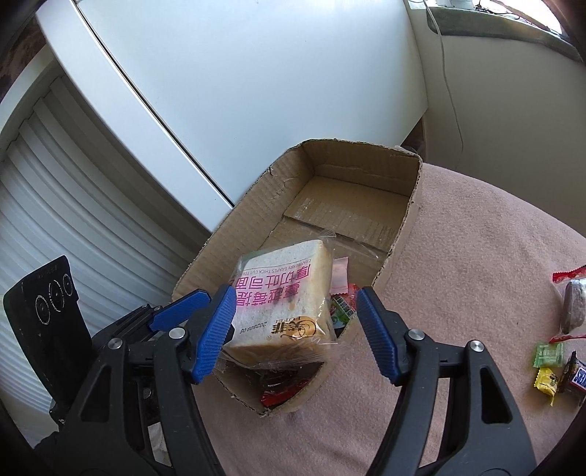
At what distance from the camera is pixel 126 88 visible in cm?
12.4

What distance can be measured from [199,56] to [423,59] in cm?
57.2

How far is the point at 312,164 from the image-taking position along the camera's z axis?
0.987 ft

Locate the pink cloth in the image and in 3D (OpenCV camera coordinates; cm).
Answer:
[476,256], at (17.3, 2.4, 16.3)

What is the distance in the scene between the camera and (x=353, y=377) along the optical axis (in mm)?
156

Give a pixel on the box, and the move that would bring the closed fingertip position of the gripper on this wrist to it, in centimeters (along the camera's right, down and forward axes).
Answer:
(256, 204), offset (-4.7, -6.8, 13.5)

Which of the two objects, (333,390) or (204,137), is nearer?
(333,390)

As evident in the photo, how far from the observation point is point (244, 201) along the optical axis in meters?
0.254

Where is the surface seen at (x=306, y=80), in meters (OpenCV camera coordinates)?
(0.015, -0.199, 0.249)

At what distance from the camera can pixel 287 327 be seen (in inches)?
5.00

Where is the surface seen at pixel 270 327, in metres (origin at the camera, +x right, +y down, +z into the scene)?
(-0.016, 0.060, 0.132)

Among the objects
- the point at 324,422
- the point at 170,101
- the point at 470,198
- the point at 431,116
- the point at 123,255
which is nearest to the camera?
the point at 324,422

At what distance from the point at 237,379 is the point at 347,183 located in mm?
250

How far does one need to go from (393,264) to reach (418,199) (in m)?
0.066

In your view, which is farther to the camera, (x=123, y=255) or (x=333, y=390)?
(x=123, y=255)

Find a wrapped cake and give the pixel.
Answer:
[573,304]

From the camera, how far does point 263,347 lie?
0.407 feet

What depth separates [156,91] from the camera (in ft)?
0.485

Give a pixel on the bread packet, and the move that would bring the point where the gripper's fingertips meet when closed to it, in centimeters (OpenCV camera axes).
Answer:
(286, 293), offset (-0.7, 0.6, 2.3)

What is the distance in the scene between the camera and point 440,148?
0.580 metres

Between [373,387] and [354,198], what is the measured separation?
8.05 inches
